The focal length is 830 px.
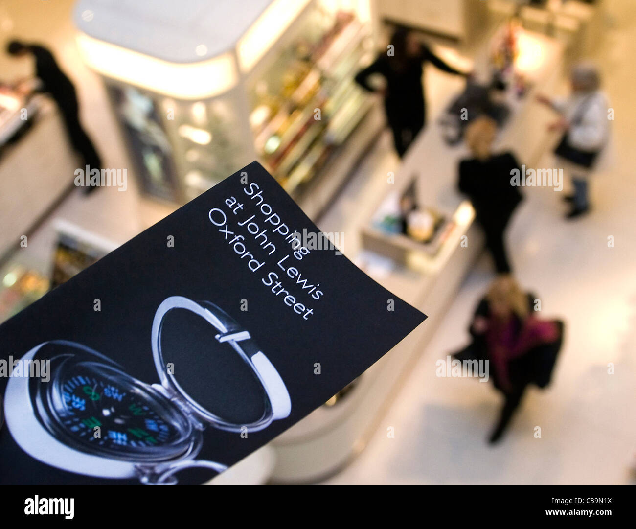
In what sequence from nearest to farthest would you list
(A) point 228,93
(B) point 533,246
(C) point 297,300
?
(C) point 297,300 < (A) point 228,93 < (B) point 533,246

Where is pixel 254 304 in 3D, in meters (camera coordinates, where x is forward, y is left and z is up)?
(2.12, 0.16, -0.10)

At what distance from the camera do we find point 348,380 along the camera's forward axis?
2.12 metres

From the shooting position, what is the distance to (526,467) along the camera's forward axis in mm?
5324

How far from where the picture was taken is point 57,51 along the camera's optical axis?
27.2 ft

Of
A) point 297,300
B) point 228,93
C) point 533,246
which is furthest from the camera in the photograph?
point 533,246

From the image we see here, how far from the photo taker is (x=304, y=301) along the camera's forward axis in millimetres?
2121

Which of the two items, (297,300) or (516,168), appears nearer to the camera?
(297,300)

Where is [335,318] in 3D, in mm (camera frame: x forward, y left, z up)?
(2125, -46, -138)

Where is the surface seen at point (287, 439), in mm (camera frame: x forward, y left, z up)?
(4910, 178, -1036)

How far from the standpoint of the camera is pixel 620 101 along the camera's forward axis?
716 centimetres

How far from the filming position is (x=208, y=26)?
515 cm

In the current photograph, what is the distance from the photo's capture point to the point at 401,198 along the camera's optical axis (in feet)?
18.5

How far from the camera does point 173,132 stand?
19.4ft

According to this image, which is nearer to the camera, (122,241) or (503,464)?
(503,464)

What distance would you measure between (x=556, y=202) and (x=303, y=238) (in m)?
4.87

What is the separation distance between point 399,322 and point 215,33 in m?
3.50

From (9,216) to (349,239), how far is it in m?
2.72

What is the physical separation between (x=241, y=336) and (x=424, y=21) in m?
6.46

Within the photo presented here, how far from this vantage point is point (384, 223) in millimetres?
5770

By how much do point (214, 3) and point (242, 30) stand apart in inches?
13.5

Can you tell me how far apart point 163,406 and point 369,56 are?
17.2ft
